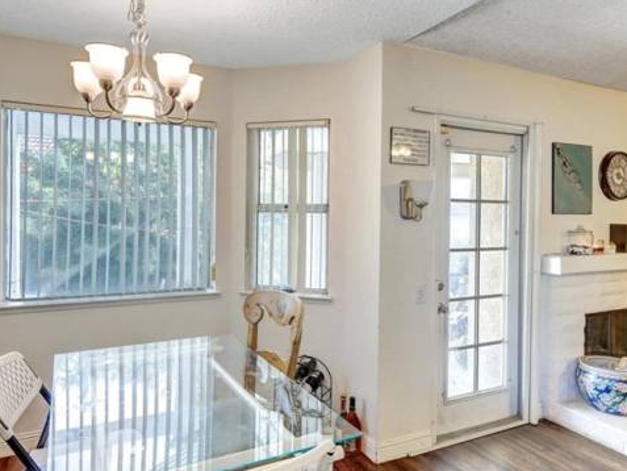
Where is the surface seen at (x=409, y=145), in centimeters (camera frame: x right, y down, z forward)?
(57, -54, 261)

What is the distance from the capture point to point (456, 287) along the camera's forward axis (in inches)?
117

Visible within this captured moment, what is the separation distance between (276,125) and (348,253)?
1000mm

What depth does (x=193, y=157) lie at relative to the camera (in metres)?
2.98

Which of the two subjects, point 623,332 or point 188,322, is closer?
point 188,322

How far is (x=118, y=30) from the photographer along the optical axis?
7.75 feet

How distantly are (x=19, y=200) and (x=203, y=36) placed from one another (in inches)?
56.8

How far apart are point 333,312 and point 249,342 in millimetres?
620

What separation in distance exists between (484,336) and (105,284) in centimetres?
255

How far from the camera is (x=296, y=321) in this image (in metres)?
2.27

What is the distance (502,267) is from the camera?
10.3ft

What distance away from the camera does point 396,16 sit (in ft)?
7.33

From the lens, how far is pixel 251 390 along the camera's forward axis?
6.14ft

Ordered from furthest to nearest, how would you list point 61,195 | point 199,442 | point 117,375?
point 61,195
point 117,375
point 199,442

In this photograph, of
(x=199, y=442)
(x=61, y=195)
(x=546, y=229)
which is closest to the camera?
(x=199, y=442)

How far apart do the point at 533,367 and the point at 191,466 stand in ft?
8.72

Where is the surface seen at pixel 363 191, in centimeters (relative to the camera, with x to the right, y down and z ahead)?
(30, -27, 269)

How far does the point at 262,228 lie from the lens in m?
3.10

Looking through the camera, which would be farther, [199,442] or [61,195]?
[61,195]

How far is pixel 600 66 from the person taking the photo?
3061 millimetres

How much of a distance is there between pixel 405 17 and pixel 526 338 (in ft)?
7.63

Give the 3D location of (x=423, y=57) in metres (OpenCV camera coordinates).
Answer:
(0.67, -1.09, 2.65)

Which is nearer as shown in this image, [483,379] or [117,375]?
[117,375]
